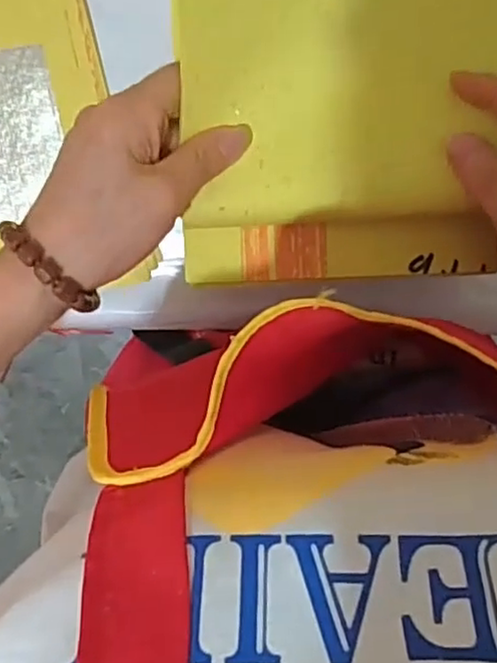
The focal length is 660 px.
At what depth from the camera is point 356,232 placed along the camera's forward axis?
0.322 m

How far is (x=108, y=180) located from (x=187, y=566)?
15.0cm

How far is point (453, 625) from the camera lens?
160mm

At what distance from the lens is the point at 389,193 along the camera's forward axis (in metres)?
0.296

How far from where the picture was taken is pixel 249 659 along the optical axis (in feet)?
0.527

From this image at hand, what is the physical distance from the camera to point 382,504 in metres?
0.180

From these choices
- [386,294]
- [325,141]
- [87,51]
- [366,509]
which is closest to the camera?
[366,509]

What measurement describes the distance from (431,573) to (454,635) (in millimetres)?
15

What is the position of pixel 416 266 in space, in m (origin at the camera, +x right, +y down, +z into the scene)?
(0.084, -0.033, 0.324)

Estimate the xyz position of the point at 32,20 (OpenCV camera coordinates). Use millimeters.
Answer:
(-127, -183, 374)

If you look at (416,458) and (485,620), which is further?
(416,458)

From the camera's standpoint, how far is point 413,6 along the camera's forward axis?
27.5 cm

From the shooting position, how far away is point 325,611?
0.166 m

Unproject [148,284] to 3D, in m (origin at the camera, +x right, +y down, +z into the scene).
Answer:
(-0.062, -0.030, 0.412)

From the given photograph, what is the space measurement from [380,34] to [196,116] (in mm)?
90

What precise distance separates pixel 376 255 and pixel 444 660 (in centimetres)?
20.2

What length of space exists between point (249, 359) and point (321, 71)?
0.475 ft

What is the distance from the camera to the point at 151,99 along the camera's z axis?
0.267m

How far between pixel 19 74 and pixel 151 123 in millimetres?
168

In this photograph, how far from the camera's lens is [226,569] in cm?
16.9

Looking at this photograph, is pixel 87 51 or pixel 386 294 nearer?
pixel 87 51

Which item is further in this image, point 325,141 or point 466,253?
point 466,253

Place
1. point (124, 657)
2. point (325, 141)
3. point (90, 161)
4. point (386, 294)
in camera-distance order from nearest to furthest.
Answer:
point (124, 657) < point (90, 161) < point (325, 141) < point (386, 294)
